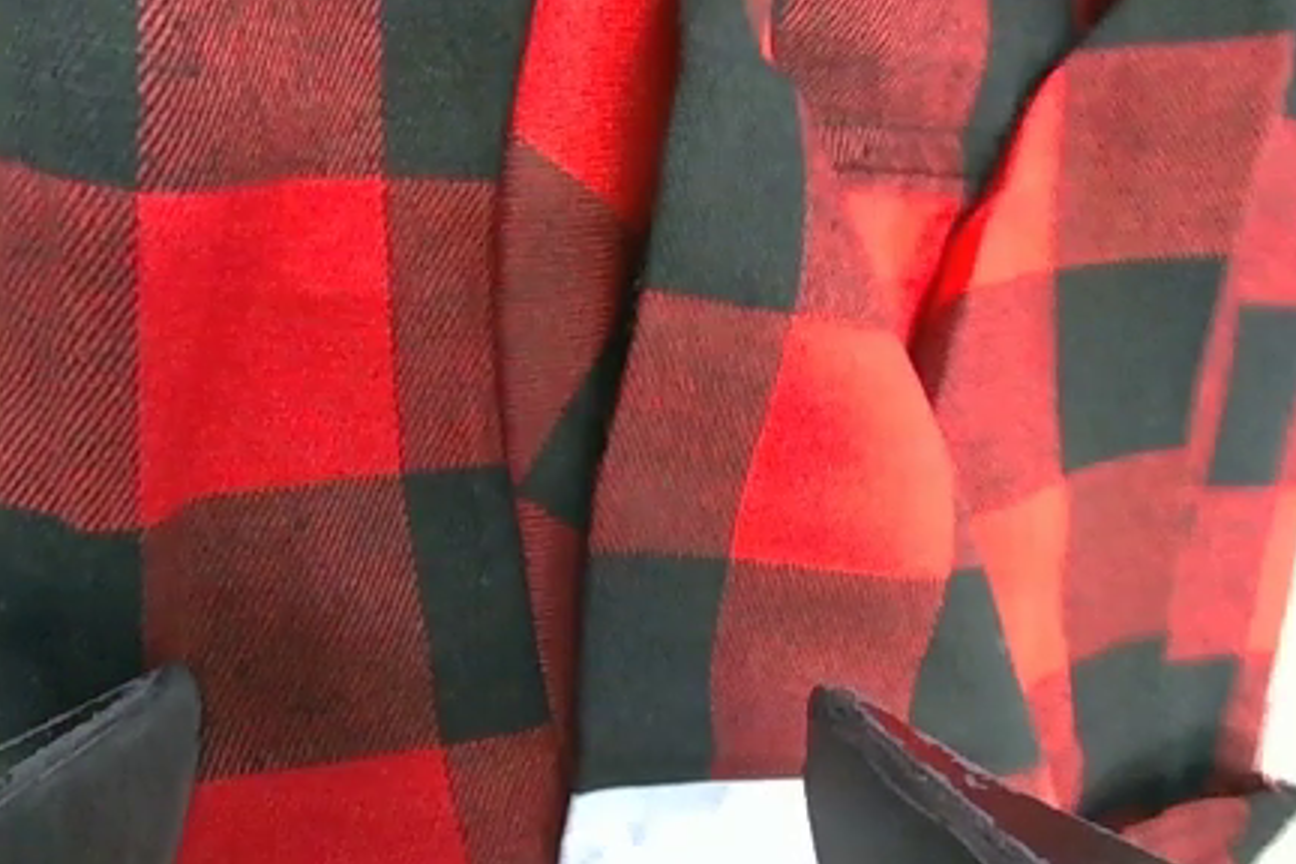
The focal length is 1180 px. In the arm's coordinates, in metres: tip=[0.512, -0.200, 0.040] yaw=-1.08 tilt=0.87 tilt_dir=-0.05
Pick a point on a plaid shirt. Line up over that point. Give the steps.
Plaid shirt: pixel (592, 295)
Going straight down, the gripper lands at: (452, 684)
Gap right in the picture ≈ 0.018 m
Gap up in the picture ≈ 0.051 m
Picture right, in the arm's axes = (cos(yaw), sin(yaw)) = (cos(-1.08), sin(-1.08)) = (0.471, -0.882)
Picture up, in the arm's axes = (-sin(yaw), cos(yaw)) = (0.882, 0.471)
Move = gap right × picture right + gap up × picture up = 0.018 × (0.471, -0.882) + 0.051 × (0.882, 0.471) = (0.053, 0.008) m
New position = tip + move = (0.512, -0.200) + (0.053, 0.008) = (0.565, -0.192) m
Length of the move = √(0.053² + 0.008²) = 0.054 m
Lined up to begin with (within 0.02 m)? 0.054 ≥ 0.02, so no
